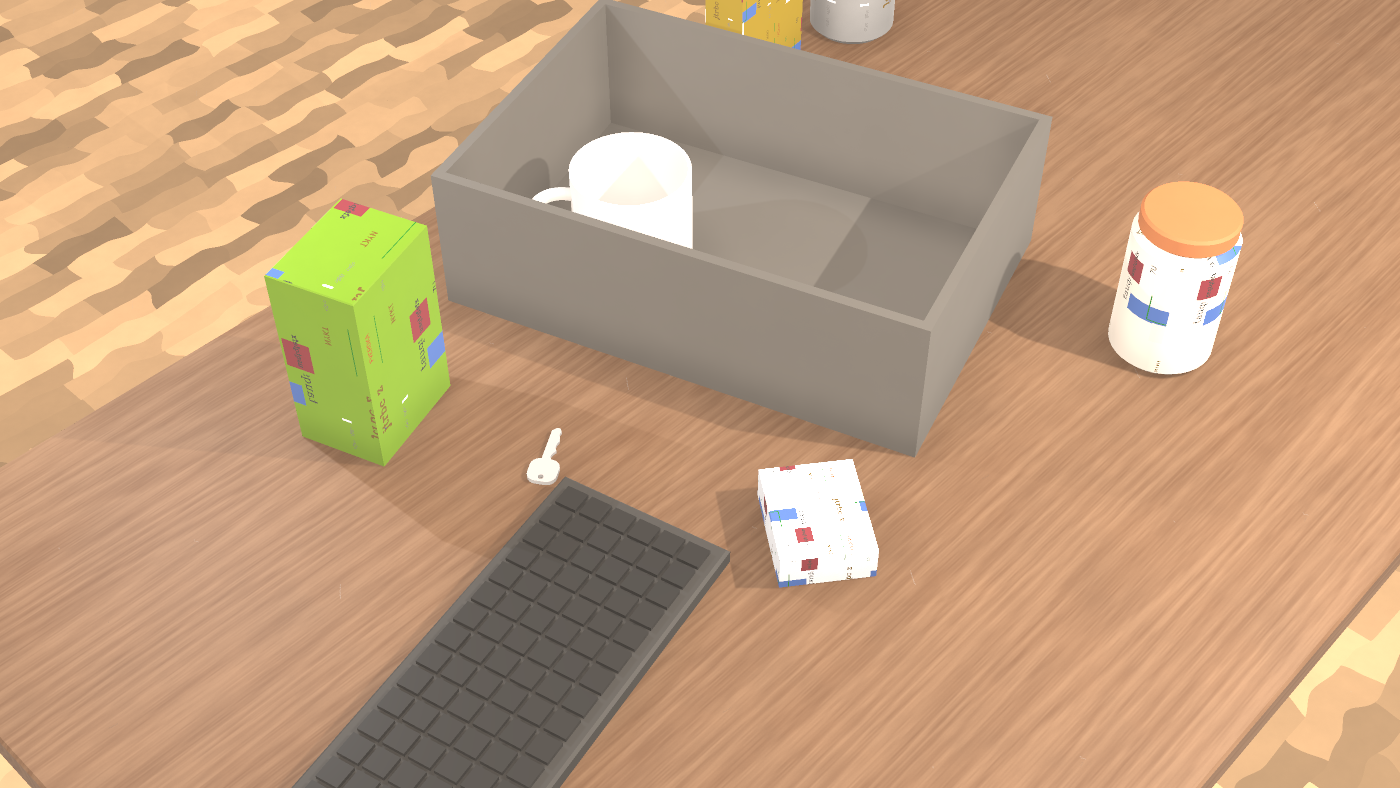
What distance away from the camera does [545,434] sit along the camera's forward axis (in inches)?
47.83

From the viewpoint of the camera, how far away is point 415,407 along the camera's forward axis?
1.208 metres

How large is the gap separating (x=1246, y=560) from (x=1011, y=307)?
27.7cm

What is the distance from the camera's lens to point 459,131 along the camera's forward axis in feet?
9.151

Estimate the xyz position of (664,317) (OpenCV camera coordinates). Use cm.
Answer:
(-2.5, -5.4, 121.9)

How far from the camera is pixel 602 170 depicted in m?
1.327

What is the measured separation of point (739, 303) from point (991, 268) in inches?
7.78

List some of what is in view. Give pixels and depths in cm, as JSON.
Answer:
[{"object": "key", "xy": [545, 463], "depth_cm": 119.1}, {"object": "jar", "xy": [1176, 277], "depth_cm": 118.5}]

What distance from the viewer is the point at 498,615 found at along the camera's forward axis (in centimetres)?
108.4

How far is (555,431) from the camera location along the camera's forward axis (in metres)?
1.213

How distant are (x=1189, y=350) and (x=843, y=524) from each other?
30.5 cm

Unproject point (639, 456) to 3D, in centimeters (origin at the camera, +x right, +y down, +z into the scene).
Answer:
(-4.2, 4.4, 120.0)

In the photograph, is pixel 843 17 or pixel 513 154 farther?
pixel 843 17

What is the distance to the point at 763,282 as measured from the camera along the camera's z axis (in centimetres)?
115.2

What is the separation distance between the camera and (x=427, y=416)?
1228mm

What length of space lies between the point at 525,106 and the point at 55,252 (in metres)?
1.511

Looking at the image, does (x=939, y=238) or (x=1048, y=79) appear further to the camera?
(x=1048, y=79)

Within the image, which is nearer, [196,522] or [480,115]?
[196,522]
